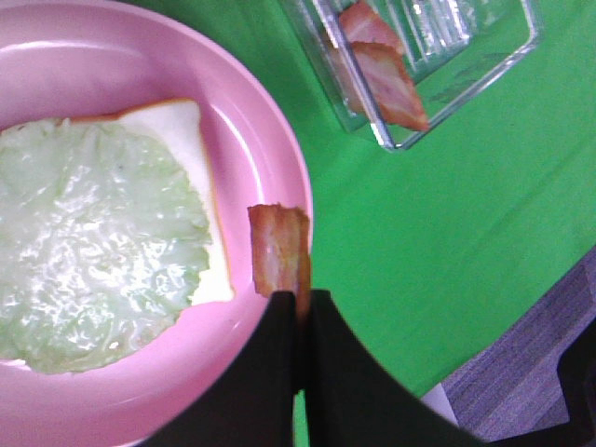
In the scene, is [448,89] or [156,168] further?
[448,89]

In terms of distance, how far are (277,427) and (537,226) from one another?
390mm

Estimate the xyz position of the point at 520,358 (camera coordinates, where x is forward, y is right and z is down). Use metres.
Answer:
(1.889, 0.910, 0.635)

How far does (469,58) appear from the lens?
1.045 ft

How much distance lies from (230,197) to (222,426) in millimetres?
192

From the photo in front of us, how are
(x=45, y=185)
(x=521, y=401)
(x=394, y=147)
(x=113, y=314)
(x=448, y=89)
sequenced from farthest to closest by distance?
(x=521, y=401), (x=448, y=89), (x=394, y=147), (x=113, y=314), (x=45, y=185)

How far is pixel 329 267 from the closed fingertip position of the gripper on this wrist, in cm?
18.2

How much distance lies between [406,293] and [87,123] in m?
0.242

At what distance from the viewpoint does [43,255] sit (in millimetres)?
197

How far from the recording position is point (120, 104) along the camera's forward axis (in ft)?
0.723

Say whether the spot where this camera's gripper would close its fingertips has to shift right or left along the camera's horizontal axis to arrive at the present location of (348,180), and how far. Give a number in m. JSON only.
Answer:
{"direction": "right", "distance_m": 0.034}

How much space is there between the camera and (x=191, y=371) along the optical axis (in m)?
0.250

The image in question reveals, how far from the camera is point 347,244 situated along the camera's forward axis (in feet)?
0.998

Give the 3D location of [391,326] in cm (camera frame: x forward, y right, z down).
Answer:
(33.6, 6.9, 9.0)

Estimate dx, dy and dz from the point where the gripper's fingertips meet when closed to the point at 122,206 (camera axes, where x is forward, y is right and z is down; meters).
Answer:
(0.083, -0.077, -0.030)

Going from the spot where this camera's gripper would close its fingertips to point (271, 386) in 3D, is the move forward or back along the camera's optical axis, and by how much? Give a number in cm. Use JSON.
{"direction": "back", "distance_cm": 4.6}

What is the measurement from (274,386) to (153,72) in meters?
0.184

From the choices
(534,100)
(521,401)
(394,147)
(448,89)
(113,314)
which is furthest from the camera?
(521,401)

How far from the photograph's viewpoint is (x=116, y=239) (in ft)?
0.680

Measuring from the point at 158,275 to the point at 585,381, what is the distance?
1.288 ft

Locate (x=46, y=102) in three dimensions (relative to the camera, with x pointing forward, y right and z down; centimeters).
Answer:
(20.6, -11.1, -4.4)

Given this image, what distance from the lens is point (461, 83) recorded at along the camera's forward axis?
285 millimetres

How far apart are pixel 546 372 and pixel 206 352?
2161mm

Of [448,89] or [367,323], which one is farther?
[367,323]

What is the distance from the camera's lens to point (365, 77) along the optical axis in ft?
0.749

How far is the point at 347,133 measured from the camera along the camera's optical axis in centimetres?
29.0

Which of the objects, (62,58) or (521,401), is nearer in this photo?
(62,58)
